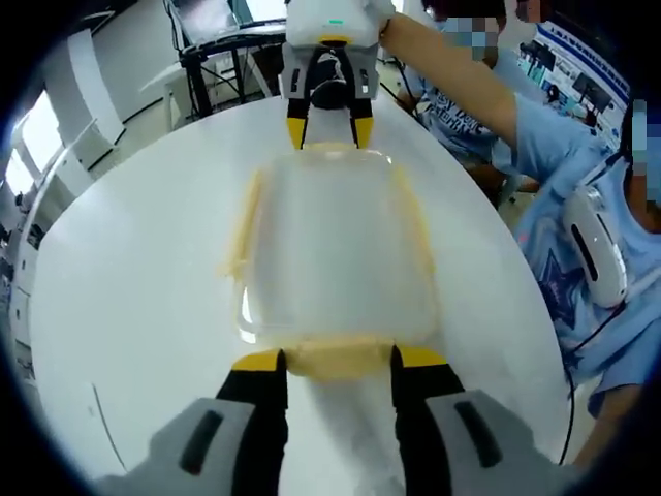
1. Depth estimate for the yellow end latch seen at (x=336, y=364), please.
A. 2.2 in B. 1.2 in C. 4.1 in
C.
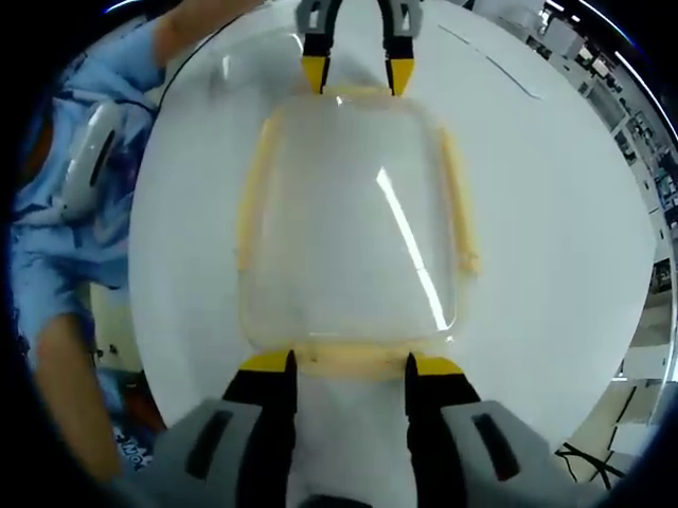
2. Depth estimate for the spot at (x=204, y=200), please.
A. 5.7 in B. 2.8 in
A.
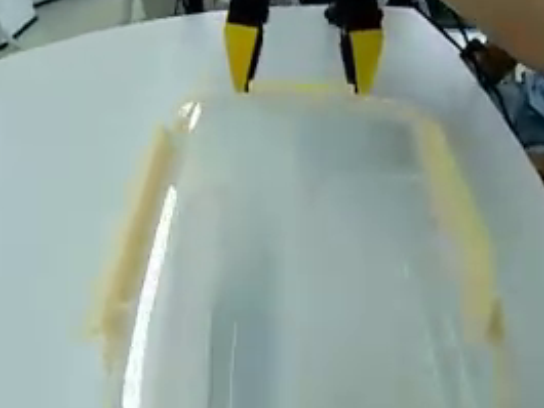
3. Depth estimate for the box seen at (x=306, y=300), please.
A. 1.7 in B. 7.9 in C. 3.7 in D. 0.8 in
B.
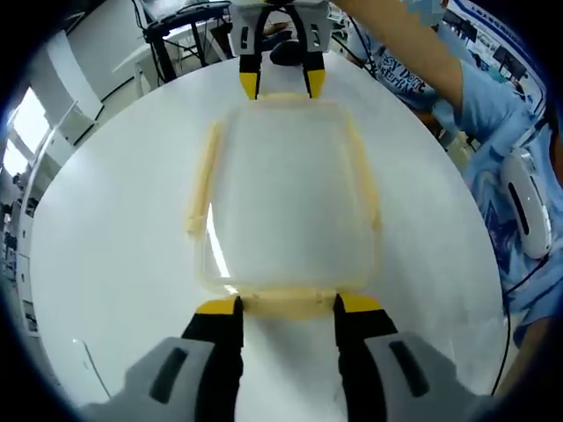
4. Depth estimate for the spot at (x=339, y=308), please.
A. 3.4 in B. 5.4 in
A.
